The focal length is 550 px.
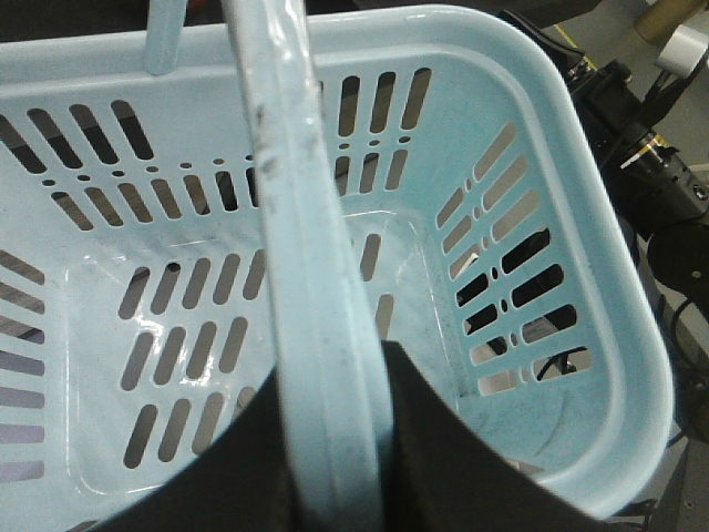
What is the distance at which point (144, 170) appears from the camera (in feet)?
0.913

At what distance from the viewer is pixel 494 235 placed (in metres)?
0.283

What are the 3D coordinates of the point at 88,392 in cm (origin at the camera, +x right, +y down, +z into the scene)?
(-13.9, 8.3, 31.6)

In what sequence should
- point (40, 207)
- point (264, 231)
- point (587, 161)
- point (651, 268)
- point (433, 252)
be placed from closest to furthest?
point (264, 231), point (587, 161), point (40, 207), point (433, 252), point (651, 268)

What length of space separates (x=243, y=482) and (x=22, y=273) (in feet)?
0.974

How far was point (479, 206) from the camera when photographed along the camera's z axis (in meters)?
0.291

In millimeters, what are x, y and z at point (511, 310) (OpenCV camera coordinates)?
(89, 32, 274)

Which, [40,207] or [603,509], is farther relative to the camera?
[40,207]

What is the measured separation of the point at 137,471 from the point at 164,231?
5.42 inches

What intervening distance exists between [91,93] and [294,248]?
0.170 m

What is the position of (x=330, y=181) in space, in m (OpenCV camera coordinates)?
(0.000, -0.012, 0.097)

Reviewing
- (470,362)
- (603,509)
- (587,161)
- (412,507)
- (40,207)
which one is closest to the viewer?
(412,507)

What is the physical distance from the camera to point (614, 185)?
41.2cm

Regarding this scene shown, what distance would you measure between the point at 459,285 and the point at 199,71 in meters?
0.190

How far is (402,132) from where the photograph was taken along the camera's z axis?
0.288 meters

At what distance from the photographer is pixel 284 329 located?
8.8 centimetres

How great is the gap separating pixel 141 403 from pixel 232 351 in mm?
58

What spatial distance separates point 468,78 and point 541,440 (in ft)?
0.513

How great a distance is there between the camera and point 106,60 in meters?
0.215

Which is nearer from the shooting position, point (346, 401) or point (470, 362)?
point (346, 401)

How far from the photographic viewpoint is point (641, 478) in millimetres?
175

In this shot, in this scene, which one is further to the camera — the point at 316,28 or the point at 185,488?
the point at 316,28

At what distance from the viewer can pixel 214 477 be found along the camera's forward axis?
69 mm
